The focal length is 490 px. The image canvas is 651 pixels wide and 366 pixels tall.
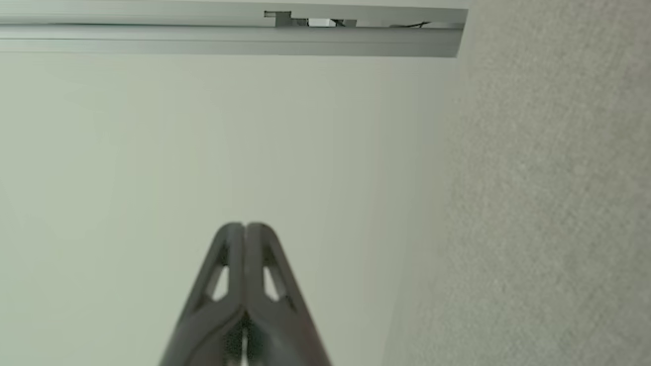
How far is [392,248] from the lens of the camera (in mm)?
874

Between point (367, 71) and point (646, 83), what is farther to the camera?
point (367, 71)

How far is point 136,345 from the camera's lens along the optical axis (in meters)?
0.96

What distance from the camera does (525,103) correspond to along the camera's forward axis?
0.872 feet

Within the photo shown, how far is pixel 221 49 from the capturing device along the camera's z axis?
0.65m

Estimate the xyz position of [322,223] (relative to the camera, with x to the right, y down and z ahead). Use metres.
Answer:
(-0.007, 0.068, 0.830)

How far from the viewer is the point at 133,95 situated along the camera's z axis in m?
0.67

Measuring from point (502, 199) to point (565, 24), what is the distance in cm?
9.3

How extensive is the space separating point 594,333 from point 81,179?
0.73 m

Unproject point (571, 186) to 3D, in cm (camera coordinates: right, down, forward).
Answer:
(10.3, 0.2, 22.3)

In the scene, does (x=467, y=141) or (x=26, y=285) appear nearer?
(x=467, y=141)

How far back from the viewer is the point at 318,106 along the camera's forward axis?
713mm

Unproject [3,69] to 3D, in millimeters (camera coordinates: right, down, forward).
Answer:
(-450, -162, 627)

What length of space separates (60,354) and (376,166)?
2.546 ft

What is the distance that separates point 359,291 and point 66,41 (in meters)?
0.65

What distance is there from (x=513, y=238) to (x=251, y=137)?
0.52m

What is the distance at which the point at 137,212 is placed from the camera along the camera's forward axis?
0.78 metres

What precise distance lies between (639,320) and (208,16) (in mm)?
580

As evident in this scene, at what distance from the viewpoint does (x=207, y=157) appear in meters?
0.74

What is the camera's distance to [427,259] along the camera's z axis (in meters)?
0.41

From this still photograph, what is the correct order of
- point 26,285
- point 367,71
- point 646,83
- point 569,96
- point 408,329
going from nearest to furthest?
point 646,83
point 569,96
point 408,329
point 367,71
point 26,285

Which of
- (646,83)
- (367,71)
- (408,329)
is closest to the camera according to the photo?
(646,83)
